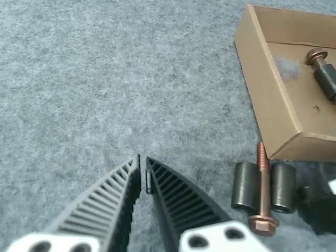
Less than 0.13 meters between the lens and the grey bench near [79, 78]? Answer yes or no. no
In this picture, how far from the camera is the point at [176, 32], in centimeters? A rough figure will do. I'd estimate 25 centimeters.
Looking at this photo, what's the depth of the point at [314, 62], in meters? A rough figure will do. Around 0.24 meters.
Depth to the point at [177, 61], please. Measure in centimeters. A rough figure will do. Somewhere near 23 centimeters.
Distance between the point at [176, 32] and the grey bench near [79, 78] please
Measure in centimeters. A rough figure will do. About 11 centimeters.
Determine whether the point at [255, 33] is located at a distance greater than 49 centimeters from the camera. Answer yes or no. no
